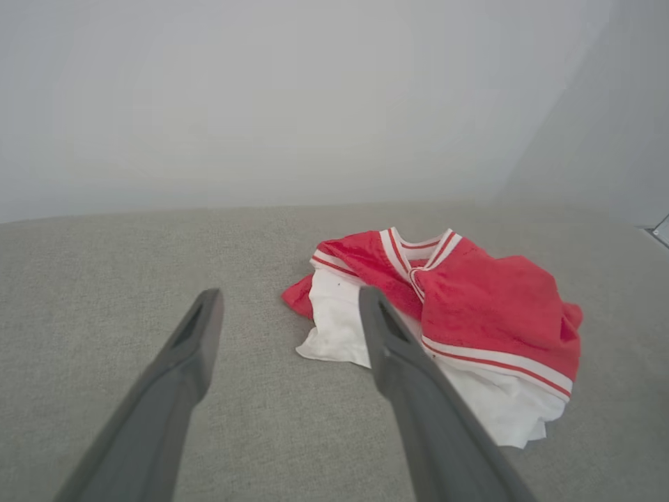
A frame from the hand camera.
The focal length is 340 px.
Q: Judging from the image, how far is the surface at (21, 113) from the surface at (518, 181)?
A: Roughly 0.956 metres
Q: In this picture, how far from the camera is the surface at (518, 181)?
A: Roughly 0.853 metres
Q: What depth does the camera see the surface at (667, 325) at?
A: Roughly 0.423 metres
